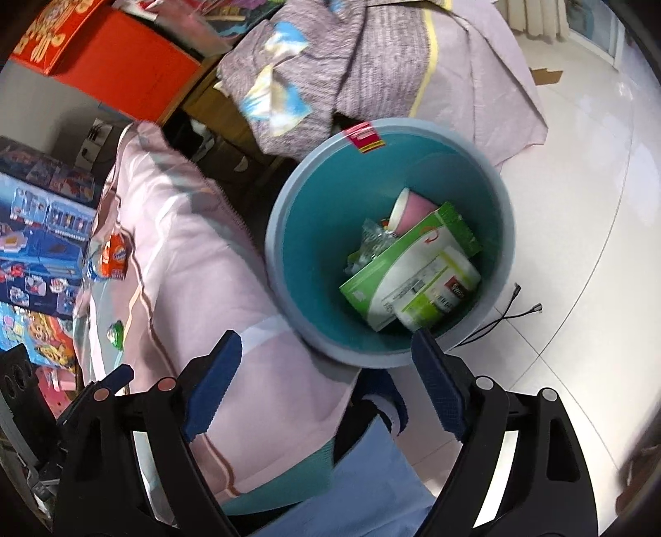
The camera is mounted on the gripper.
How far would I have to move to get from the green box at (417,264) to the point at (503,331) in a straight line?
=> About 39.6 cm apart.
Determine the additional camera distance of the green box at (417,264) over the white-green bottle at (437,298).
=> I'd say 3.9 cm.
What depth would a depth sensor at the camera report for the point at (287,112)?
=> It's roughly 24.1 cm from the lens.
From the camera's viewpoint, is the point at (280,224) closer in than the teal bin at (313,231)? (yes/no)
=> Yes.
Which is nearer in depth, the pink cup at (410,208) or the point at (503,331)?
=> Looks like the pink cup at (410,208).
